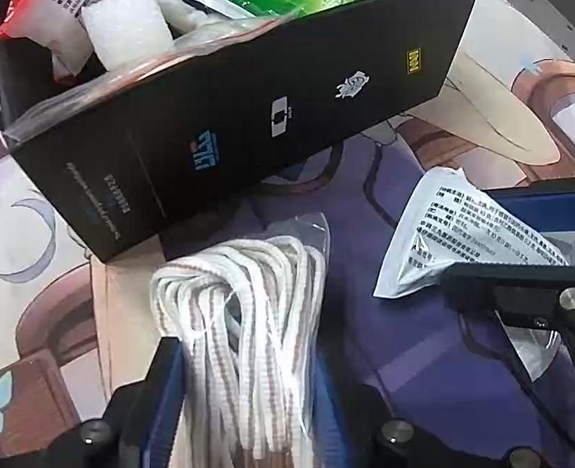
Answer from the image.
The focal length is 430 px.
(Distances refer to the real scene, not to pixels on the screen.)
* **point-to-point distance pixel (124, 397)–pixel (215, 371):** 2.9cm
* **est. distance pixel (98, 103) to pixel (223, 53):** 3.5cm
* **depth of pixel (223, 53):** 10.6cm
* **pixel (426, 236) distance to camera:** 14.3cm
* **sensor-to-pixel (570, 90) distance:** 21.3cm
